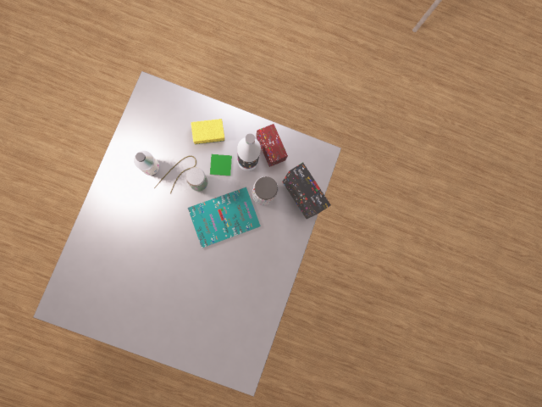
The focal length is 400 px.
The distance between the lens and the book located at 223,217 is 5 ft.
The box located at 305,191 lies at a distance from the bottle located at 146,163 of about 2 ft.
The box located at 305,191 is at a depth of 4 ft.
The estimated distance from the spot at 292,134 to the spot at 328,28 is 4 ft.
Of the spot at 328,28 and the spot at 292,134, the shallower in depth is the spot at 292,134.
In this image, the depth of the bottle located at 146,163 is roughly 4 ft.
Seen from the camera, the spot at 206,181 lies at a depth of 5 ft.
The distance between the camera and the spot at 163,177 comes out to 5 ft.
